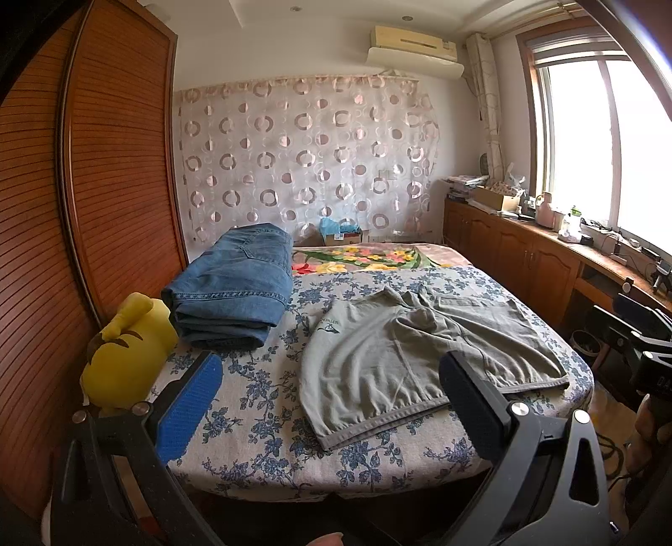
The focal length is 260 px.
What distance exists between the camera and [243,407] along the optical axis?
259 mm

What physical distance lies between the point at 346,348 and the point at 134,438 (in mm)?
317

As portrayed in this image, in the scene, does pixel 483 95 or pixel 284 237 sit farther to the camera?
pixel 483 95

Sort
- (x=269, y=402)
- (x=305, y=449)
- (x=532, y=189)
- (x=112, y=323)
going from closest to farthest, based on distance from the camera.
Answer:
(x=305, y=449) < (x=269, y=402) < (x=112, y=323) < (x=532, y=189)

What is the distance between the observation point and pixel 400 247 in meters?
1.498

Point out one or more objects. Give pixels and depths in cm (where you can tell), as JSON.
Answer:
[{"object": "blue-flowered bed cover", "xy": [252, 403], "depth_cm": 26.5}, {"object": "wooden wardrobe", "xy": [84, 210]}, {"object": "yellow plush toy", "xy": [125, 357], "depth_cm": 39.6}]

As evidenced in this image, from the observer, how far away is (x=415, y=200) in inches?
80.59

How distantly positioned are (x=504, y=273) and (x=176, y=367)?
71.95 inches

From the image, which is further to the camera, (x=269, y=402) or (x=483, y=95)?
(x=483, y=95)

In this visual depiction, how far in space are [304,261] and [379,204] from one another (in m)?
1.071

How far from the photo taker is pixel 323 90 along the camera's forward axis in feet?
5.373

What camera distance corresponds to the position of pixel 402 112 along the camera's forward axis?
173.9cm

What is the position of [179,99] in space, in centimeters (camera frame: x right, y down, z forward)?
(-126.3, -154.9, 150.8)

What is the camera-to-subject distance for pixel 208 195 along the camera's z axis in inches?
74.65

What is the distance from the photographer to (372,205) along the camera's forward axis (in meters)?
2.053

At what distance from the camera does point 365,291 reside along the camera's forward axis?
0.509 metres

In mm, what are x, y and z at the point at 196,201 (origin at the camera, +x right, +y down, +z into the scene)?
(-1114, -679, 1906)

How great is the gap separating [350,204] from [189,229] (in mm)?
1397
